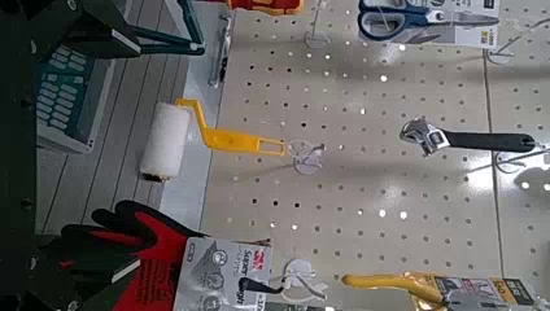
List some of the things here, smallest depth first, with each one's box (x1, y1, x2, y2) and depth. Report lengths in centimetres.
yellow handled tool: [342, 275, 445, 307], 27.7 cm
red black work glove: [44, 201, 204, 311], 27.7 cm
yellow paint roller: [140, 98, 285, 181], 30.3 cm
yellow handled tool: [176, 98, 285, 157], 31.4 cm
teal plastic basket: [36, 47, 95, 137], 32.7 cm
blue scissors: [358, 0, 499, 41], 35.9 cm
metal pegboard hook: [287, 140, 326, 175], 38.9 cm
metal pegboard hook: [494, 144, 550, 174], 39.0 cm
metal pegboard hook: [488, 18, 550, 65], 43.0 cm
metal pegboard hook: [305, 0, 331, 49], 44.1 cm

